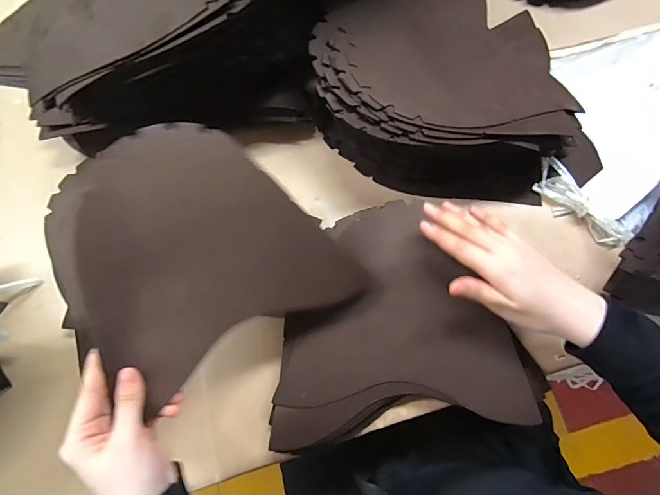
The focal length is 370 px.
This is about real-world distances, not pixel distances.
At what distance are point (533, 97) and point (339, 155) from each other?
0.231 metres

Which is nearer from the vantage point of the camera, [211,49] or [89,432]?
[89,432]

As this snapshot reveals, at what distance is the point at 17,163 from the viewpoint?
0.512 m

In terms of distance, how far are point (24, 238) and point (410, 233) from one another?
0.486 meters

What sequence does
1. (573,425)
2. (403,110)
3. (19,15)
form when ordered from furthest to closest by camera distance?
(573,425)
(19,15)
(403,110)

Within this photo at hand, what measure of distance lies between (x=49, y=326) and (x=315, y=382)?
331mm

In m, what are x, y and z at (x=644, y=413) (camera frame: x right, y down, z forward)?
(0.291, 0.153, 0.340)

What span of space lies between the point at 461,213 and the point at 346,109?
0.158 metres

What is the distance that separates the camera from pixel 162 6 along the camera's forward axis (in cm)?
37.0

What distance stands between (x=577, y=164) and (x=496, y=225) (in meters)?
0.183

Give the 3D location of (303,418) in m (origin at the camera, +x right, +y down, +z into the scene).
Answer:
(-0.026, 0.171, 0.376)

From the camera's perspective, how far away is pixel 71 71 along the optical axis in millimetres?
373

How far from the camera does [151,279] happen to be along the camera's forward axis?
32.0cm

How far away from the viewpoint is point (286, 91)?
448 millimetres

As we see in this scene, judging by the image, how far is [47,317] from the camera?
45.3cm

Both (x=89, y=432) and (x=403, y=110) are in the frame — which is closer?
(x=89, y=432)

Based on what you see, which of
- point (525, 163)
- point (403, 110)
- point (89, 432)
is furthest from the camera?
point (525, 163)

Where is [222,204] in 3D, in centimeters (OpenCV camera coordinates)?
(-10.3, -4.1, 35.6)

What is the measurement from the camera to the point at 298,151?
1.606ft

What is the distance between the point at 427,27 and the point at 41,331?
571mm

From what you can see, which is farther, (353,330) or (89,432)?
(353,330)

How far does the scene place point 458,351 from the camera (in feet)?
1.225

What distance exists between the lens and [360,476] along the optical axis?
18.43 inches
